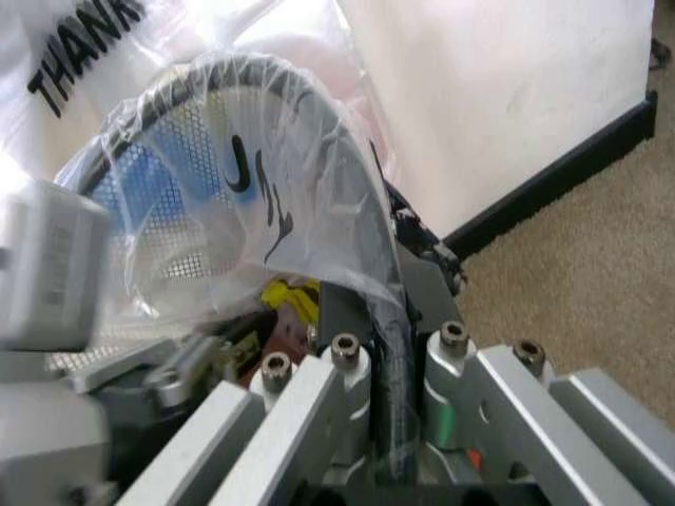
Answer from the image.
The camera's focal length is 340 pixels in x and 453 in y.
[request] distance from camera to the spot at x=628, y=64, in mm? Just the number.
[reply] 439
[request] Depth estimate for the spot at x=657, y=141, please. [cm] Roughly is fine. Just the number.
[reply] 49
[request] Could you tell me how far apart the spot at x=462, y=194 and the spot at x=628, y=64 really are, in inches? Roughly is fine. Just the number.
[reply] 9
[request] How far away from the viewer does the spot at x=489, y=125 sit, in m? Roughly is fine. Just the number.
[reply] 0.44
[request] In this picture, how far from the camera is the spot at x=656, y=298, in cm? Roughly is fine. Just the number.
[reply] 39
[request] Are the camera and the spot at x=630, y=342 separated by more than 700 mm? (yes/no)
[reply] No.
